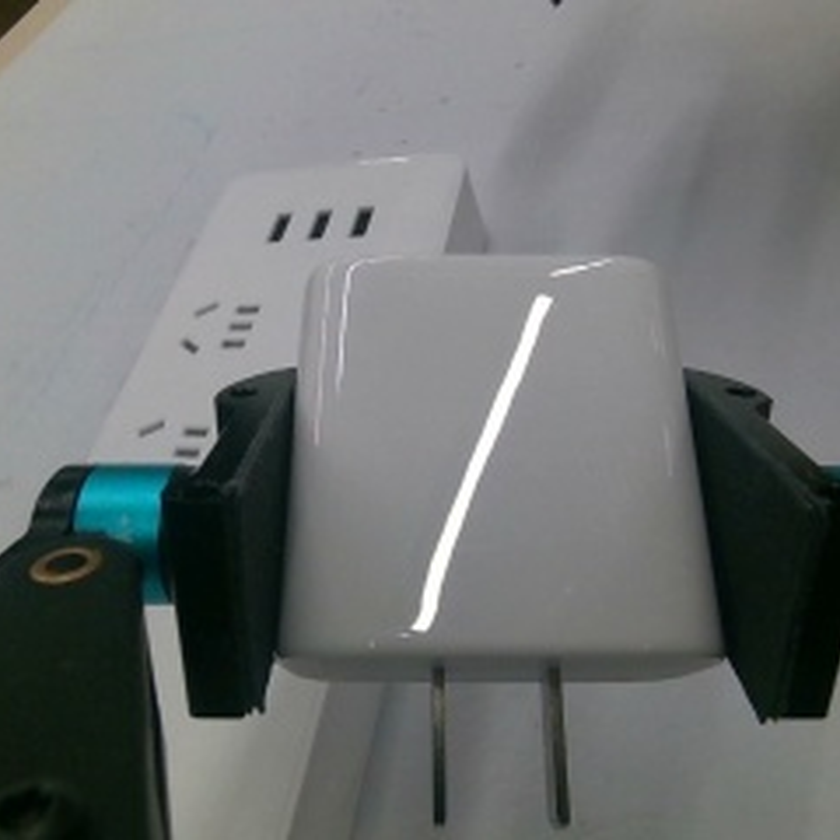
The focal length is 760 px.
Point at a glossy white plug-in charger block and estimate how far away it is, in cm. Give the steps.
Location: (495, 530)
Endpoints: (294, 465), (693, 470)
Apparent size = √((693 − 294)² + (470 − 465)²) = 399 px
Real size ≈ 4.1 cm
Distance = focal length × real size / apparent size = 760 × 4.1 / 399 = 7.8 cm
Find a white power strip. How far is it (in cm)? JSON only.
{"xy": [264, 771], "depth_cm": 14.2}
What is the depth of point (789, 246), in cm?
21.7
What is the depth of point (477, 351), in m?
0.082
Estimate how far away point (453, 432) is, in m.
0.078
